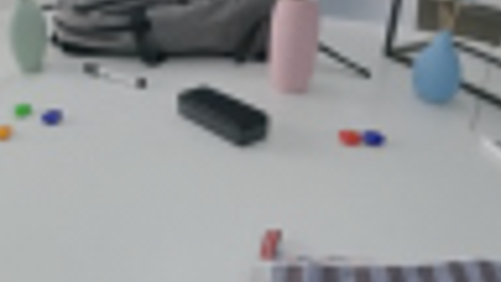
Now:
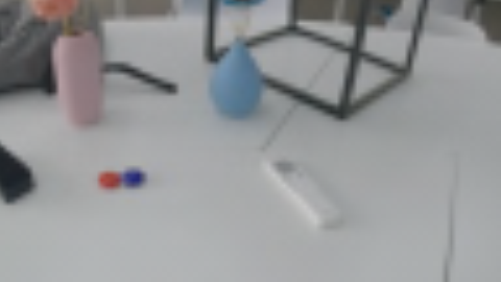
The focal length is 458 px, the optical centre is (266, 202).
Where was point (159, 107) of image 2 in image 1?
[359, 87]
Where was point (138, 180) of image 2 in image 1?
[378, 140]
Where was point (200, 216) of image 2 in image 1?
[447, 177]
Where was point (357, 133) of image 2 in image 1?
out of view
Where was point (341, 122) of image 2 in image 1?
out of view
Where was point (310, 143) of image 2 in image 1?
out of view
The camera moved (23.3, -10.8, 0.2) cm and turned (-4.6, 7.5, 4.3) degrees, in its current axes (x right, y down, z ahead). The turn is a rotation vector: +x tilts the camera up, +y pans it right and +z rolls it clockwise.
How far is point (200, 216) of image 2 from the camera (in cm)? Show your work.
Same point in image 1: (447, 177)
Lens distortion: too large to triangulate
Depth by eye ≈ 56.5 cm
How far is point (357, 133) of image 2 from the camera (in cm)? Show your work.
Same point in image 1: out of view, so can't triangulate
Depth by eye ≈ 77.5 cm
